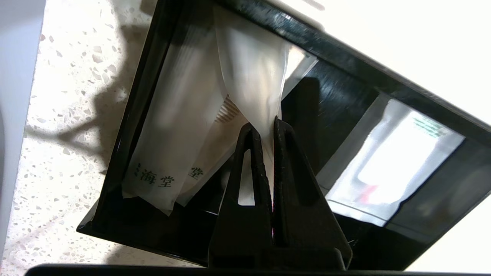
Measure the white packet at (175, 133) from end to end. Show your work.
Physical size ~ 11.1 cm
Edge pixels: (152, 204), (212, 28)
Size in pixels = sqrt((212 - 152)**2 + (204 - 28)**2) = 186 px
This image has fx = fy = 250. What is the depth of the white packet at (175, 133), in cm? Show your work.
Distance = focal length * physical size / size in pixels = 250 * 11.1 / 186 = 14.9 cm
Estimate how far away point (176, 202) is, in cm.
17.7
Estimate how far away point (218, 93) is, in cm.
13.8
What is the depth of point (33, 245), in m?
0.203
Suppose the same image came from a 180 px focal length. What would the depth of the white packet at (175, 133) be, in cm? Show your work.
Distance = focal length * physical size / size in pixels = 180 * 11.1 / 186 = 10.7 cm
